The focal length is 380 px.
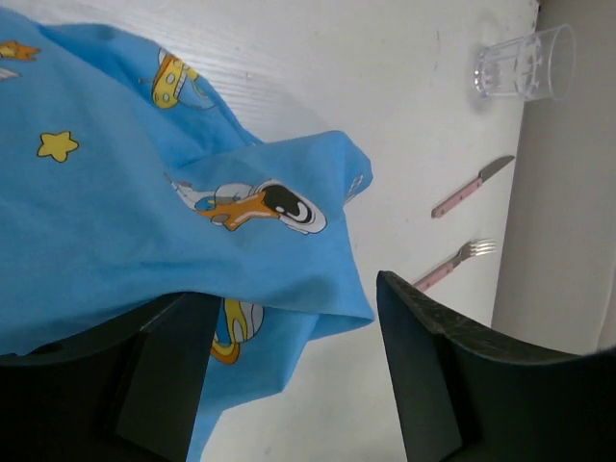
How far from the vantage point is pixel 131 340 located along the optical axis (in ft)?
0.26

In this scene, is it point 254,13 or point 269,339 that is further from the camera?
point 254,13

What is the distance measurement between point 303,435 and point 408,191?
0.28 metres

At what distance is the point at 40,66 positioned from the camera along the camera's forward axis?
0.465 ft

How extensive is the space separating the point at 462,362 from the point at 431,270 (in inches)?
17.30

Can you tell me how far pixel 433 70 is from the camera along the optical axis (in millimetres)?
413

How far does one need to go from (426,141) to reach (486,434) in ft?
1.32

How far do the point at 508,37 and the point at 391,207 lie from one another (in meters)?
0.33

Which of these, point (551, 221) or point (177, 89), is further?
point (551, 221)

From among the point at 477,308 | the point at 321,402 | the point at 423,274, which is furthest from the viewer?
the point at 477,308

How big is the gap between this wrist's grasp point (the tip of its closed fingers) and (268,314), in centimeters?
2.0

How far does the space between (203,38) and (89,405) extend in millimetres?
238

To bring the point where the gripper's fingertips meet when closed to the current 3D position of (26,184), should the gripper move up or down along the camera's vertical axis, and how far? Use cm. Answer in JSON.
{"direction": "up", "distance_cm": 3.3}

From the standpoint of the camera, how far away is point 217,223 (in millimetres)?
151

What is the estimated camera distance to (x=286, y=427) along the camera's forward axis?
358mm

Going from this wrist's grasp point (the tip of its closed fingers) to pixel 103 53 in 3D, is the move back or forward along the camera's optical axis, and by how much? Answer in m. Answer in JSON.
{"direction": "forward", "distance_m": 0.033}

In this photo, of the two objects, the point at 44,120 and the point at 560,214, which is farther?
the point at 560,214

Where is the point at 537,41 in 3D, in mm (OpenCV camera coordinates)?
(260, -223, 427)

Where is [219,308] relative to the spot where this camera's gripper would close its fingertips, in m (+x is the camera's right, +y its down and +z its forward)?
(-0.030, 0.012, -0.002)

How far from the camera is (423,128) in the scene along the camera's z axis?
0.42 meters

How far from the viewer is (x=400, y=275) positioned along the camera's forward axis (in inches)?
17.28

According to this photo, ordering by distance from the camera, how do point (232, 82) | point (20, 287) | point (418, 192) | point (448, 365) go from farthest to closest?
1. point (418, 192)
2. point (232, 82)
3. point (20, 287)
4. point (448, 365)

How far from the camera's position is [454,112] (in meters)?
0.46

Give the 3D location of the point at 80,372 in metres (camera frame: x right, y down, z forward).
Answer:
(-0.037, 0.022, 0.060)

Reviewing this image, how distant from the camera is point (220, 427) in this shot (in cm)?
30.7

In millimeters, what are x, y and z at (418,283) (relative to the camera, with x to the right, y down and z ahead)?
(133, 58, 466)

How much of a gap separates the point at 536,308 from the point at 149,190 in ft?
2.28
